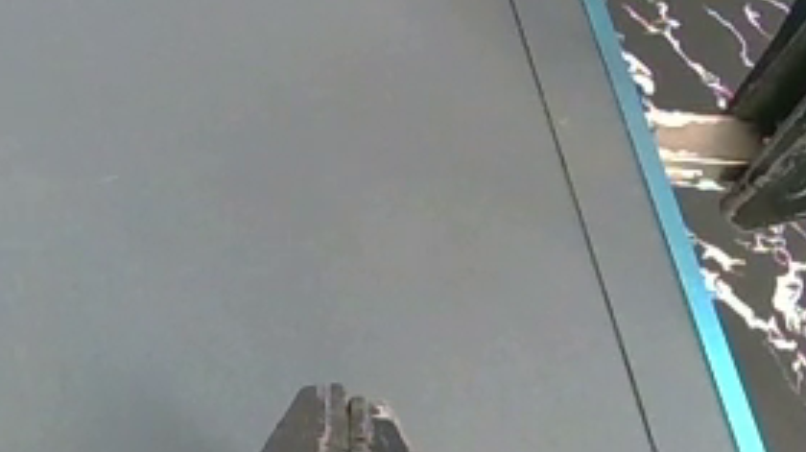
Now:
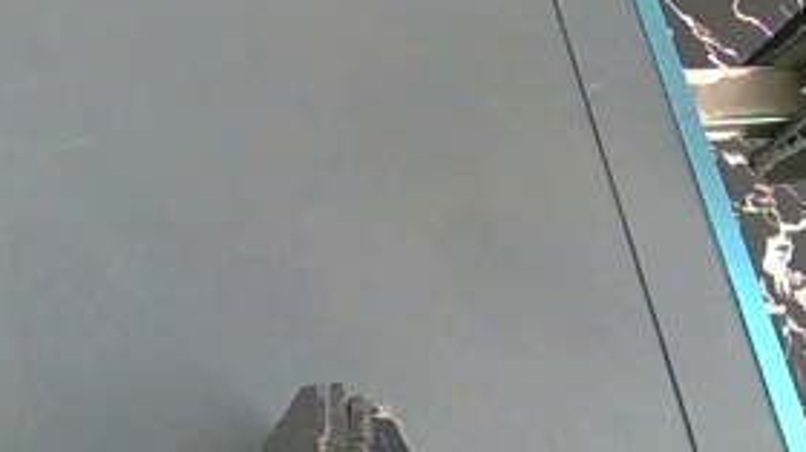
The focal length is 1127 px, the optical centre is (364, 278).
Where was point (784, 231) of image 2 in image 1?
[794, 270]
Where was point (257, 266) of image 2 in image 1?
[264, 288]
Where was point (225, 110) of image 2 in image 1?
[237, 152]
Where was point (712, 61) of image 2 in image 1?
[722, 108]
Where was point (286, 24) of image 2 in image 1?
[291, 76]
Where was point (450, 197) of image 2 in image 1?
[435, 226]
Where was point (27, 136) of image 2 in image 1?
[63, 177]
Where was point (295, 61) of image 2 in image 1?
[299, 109]
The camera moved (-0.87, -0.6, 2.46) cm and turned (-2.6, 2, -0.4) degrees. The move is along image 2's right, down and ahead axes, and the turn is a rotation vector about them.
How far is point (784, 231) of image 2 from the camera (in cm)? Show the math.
Match in image 1: (794, 270)
Lens distortion: small
With the camera's turn undone = (794, 270) rotated by (2.6, -2, 0.4) degrees = (750, 222)
Disparity in x = 750 − 784 = -34 px
Pixels from centre = 750 − 364 = 386 px
Depth = (focal length × move right − pixels from centre × move ahead) ÷ disparity = (1127 × (-0.87) − 386 × 2.46) ÷ (-34) = (-980.49 − 949.56) ÷ (-34) = -1930.05 ÷ (-34) = 56.8 cm
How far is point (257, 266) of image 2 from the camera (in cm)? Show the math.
Match in image 1: (264, 288)
Lens distortion: small
With the camera's turn undone = (264, 288) rotated by (2.6, -2, 0.4) degrees = (224, 236)
Disparity in x = 224 − 257 = -33 px
Pixels from centre = 224 − 364 = -140 px
Depth = (focal length × move right − pixels from centre × move ahead) ÷ disparity = (1127 × (-0.87) − (-140) × 2.46) ÷ (-33) = (-980.49 − (-344.4)) ÷ (-33) = -636.09 ÷ (-33) = 19.3 cm
